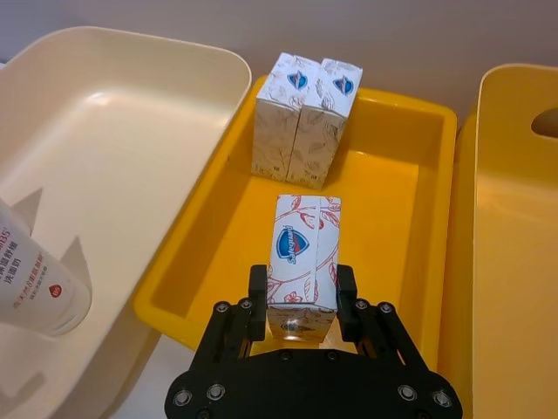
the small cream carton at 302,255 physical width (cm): 3.2
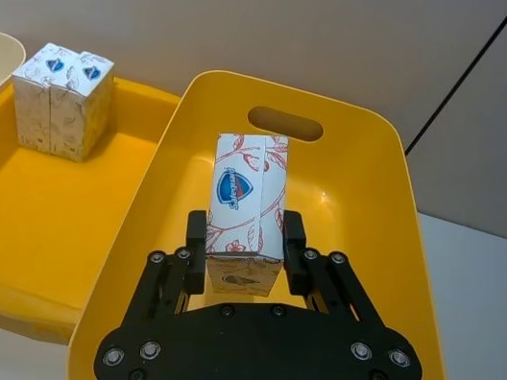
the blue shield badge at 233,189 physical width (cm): 1.3
